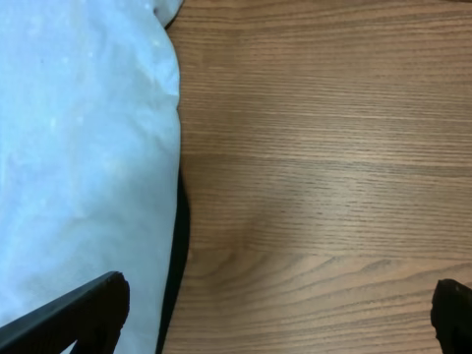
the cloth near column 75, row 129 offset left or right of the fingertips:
Left: 17.4cm.
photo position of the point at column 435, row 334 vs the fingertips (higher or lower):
Lower.
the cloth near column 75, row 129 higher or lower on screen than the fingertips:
Higher.
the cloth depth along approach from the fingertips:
18.7cm.
